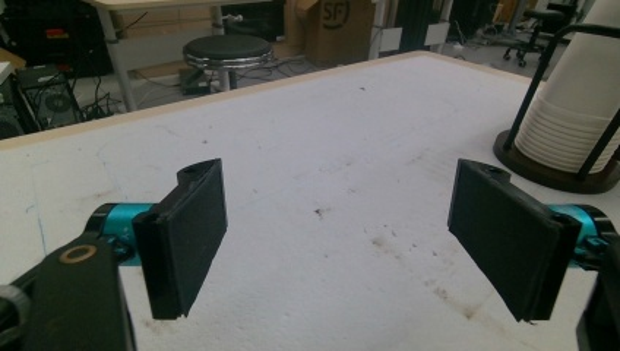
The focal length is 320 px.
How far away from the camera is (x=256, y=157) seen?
1.022 feet

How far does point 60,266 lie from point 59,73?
1.73 m

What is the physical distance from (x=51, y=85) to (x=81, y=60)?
109.1 cm

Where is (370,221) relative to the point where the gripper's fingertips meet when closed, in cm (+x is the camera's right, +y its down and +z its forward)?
(3.7, 2.8, 12.9)

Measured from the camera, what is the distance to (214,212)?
0.09 m

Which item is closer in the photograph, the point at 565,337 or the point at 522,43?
the point at 565,337

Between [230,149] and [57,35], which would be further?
[57,35]

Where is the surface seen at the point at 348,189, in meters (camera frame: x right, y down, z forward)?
(0.033, 0.012, 0.274)

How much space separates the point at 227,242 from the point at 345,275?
8.4cm

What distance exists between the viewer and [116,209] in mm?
80

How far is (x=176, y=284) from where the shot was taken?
7.1 centimetres

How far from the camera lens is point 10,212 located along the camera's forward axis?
0.778 ft

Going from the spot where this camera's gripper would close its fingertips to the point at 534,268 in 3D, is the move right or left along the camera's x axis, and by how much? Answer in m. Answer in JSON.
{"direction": "right", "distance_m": 0.040}

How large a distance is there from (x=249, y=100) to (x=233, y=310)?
307mm

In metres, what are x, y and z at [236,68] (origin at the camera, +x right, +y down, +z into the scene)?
(-0.248, -0.361, 1.064)

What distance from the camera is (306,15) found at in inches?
103.11

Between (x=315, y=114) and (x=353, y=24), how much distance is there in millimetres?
2445

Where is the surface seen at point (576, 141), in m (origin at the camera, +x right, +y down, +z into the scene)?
(0.231, -0.030, 0.273)

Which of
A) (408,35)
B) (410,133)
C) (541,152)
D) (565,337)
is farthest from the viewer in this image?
(408,35)

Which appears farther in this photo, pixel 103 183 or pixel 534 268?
pixel 103 183

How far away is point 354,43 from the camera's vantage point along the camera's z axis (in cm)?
262.4

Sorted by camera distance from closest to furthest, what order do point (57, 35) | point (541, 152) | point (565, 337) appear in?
point (565, 337), point (541, 152), point (57, 35)

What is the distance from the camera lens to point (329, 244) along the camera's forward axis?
221mm

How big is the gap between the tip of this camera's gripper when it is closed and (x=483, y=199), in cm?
4.6

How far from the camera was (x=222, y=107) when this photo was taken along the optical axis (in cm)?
40.6

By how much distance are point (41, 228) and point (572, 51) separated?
16.79 inches

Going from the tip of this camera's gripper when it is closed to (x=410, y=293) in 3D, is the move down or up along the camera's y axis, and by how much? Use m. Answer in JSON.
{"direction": "down", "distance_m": 0.064}
